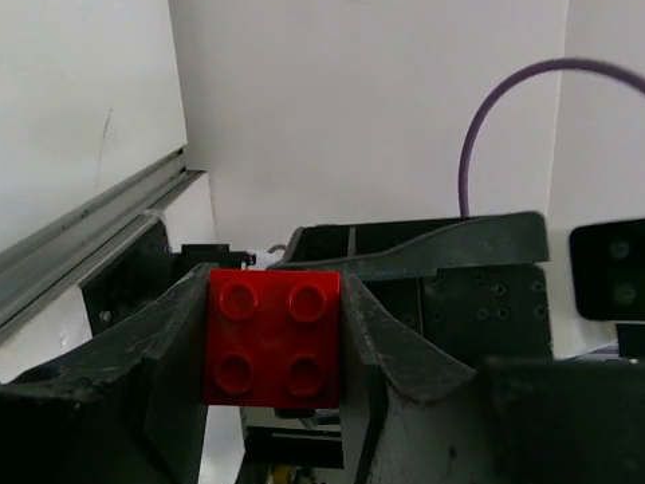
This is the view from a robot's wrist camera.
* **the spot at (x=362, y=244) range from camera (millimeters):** 225
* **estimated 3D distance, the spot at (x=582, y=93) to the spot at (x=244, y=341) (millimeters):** 756
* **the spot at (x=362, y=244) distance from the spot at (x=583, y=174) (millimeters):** 672
